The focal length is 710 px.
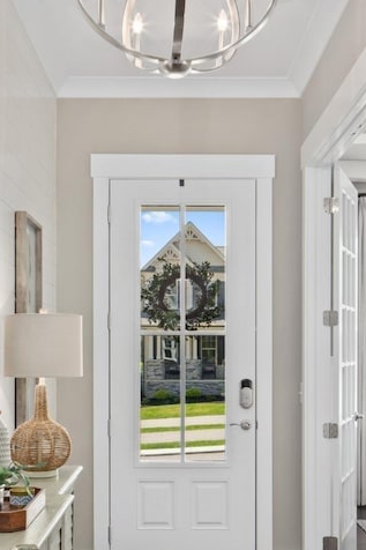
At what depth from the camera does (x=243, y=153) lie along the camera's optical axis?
4259 millimetres

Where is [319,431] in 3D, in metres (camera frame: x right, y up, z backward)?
(0.74, -0.85, -3.81)

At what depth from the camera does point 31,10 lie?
332 centimetres

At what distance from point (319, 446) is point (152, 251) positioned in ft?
4.79

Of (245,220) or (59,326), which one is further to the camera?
(245,220)

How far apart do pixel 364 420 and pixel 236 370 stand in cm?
218

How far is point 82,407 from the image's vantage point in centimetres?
407

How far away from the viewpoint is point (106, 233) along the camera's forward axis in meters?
4.18

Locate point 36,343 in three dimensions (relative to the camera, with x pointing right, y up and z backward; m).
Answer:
(-0.55, -0.26, -2.67)

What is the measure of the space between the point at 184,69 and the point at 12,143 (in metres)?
1.15

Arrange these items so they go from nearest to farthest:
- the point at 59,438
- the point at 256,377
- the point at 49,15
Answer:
the point at 59,438
the point at 49,15
the point at 256,377

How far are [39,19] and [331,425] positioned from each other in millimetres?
2493

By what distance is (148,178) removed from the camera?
4.22 metres

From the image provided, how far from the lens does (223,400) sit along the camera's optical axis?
4096 mm

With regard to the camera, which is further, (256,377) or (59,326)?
(256,377)

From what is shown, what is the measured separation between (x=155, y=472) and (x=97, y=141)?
1.95m

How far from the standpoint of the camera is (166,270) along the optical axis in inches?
164

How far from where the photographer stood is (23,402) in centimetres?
308

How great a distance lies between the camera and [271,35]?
3.73m

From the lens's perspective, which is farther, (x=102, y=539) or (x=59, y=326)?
(x=102, y=539)

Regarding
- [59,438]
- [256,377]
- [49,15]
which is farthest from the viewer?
[256,377]

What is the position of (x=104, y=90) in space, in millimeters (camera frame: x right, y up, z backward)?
(-455, 1048, -4266)

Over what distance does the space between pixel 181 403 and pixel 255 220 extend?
45.3 inches
